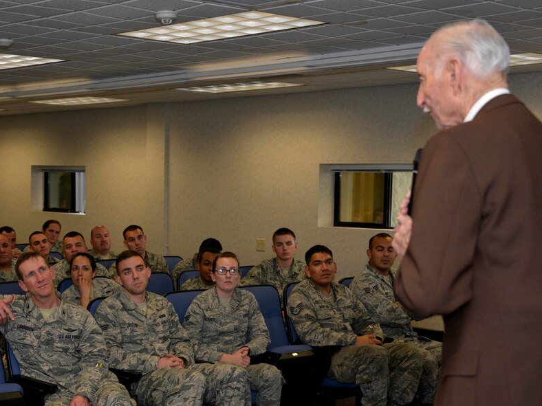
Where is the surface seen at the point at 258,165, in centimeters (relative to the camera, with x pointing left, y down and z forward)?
(15, -47, 944)

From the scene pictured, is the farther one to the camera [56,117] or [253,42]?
[56,117]

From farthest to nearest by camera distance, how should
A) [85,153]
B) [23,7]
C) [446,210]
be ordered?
[85,153] > [23,7] > [446,210]

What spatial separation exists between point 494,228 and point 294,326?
158 inches

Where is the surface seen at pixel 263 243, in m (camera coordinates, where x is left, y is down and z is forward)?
(0.10, 0.49, 9.31)

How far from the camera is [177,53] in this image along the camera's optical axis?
647 centimetres

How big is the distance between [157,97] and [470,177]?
875 cm

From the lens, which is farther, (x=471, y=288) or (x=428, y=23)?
(x=428, y=23)

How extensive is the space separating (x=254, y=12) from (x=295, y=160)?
425 cm

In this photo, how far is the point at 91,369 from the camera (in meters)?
4.08

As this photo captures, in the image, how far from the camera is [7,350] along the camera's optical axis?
410 centimetres

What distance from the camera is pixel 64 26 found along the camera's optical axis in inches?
211

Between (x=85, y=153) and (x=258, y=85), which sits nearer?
(x=258, y=85)

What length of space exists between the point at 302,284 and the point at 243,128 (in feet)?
14.5

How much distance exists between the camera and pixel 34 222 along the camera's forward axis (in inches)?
494

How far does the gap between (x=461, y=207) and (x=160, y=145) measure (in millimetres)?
9415

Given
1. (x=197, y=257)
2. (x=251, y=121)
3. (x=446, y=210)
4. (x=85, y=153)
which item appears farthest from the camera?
(x=85, y=153)

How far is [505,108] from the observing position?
4.50 ft

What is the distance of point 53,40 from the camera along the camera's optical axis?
19.4 feet

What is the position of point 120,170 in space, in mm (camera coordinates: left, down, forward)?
(2188, -471, 11173)

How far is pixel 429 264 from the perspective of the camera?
1276 millimetres

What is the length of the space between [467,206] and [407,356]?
13.7 ft

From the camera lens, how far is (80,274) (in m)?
5.88
